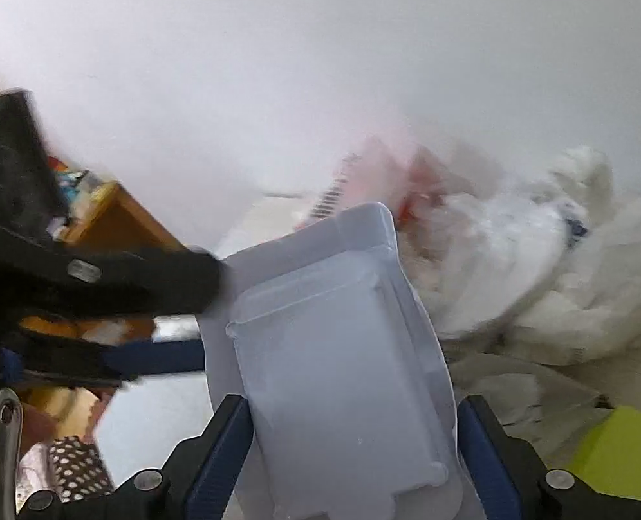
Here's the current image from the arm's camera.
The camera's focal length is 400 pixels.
Of the point at <603, 34> and the point at <292, 13>, nearest the camera position is the point at <603, 34>.
The photo places the point at <214, 101> at a depth of 429 millimeters.
As the crow flies, the point at <214, 101> to the point at <182, 126> is 132 millimeters.
The point at <182, 126> lies at roughly 534 millimeters from the camera.
The distance from the camera to the point at <404, 377> is 111 millimeters.
